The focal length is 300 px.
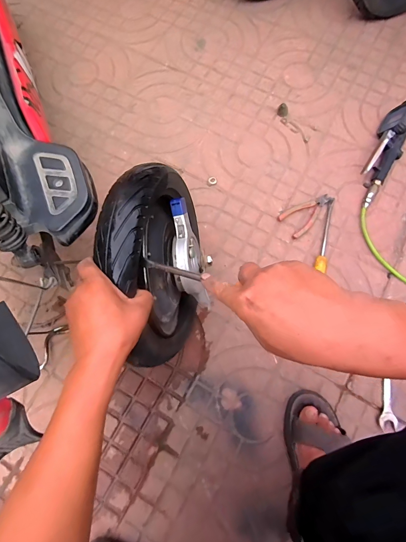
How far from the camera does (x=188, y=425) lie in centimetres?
65.6

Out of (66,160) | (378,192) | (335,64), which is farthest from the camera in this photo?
(335,64)

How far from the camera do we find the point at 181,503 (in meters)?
0.623

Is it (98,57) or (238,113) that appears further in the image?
(98,57)

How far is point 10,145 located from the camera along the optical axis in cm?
50.1

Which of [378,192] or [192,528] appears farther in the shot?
[378,192]

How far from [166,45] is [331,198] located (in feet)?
2.310

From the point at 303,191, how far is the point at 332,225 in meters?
0.119

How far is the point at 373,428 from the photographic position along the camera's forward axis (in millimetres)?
644

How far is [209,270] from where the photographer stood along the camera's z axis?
0.716m

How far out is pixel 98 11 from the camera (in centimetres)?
97.7

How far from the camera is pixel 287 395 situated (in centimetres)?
66.0

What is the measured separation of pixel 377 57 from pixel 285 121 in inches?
14.58

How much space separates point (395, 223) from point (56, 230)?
2.582 feet

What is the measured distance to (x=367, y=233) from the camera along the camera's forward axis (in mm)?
744

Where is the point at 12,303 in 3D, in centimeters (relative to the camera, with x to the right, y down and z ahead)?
(-46.6, 7.9, 73.8)

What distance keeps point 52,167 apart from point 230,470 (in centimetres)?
67.9

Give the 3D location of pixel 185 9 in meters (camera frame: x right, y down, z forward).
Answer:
(-0.058, -0.864, 0.965)

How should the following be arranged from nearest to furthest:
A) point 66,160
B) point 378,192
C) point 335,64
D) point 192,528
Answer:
point 66,160
point 192,528
point 378,192
point 335,64

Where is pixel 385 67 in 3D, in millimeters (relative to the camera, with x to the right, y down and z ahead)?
(552, -618, 876)

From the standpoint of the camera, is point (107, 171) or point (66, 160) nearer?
point (66, 160)

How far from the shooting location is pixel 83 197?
47.5cm

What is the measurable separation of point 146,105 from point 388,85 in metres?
0.714
